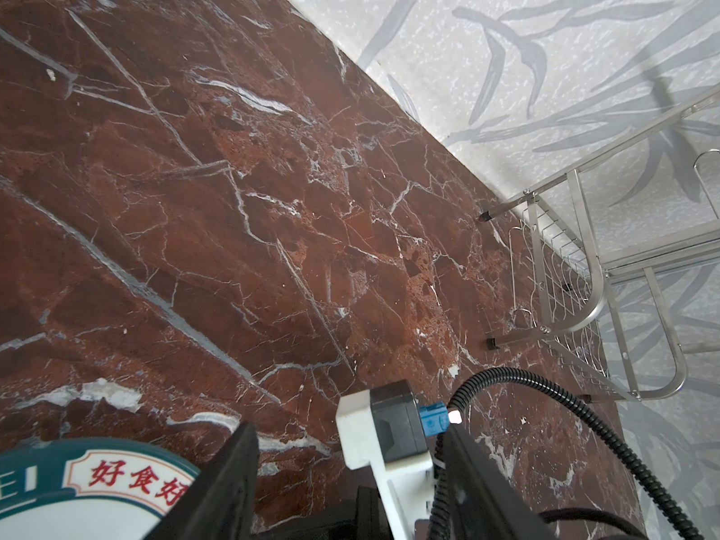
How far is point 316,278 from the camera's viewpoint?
0.297 m

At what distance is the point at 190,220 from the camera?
0.787 ft

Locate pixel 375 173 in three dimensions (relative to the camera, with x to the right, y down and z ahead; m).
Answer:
(0.020, -0.120, 0.403)

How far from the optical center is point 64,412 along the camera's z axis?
0.167 meters

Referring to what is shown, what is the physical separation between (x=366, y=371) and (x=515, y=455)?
0.863 ft

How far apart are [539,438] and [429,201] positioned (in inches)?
14.49

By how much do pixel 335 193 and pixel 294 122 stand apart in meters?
0.088

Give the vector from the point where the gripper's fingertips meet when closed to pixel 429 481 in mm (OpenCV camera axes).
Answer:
(39, 56, 67)

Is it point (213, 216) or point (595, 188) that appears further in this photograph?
point (595, 188)

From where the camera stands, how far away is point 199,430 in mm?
203

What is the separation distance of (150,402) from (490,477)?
0.683 ft

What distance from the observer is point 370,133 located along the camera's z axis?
1.392ft

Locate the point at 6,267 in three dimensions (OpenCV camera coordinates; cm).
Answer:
(-20.3, -0.1, 16.9)

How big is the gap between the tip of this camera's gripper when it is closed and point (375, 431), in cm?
7.2

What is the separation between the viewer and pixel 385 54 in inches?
18.73

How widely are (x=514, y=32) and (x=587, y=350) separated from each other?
608 millimetres

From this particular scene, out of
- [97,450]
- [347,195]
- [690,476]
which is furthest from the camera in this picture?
[690,476]

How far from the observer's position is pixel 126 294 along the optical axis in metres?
0.200

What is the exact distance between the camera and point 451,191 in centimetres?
51.5

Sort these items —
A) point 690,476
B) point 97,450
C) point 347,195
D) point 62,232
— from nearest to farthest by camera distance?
1. point 97,450
2. point 62,232
3. point 347,195
4. point 690,476

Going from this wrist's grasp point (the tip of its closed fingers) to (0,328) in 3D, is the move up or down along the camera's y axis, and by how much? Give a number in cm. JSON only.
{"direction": "up", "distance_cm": 2.0}

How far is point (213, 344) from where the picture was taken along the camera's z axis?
0.732ft

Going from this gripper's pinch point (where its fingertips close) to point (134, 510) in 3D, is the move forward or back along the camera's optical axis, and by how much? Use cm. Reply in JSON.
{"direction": "forward", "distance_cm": 7.0}

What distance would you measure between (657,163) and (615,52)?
250 millimetres

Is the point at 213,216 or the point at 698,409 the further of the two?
the point at 698,409

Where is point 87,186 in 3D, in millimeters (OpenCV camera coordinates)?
(-188, -54, 204)

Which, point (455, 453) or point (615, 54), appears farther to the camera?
point (615, 54)
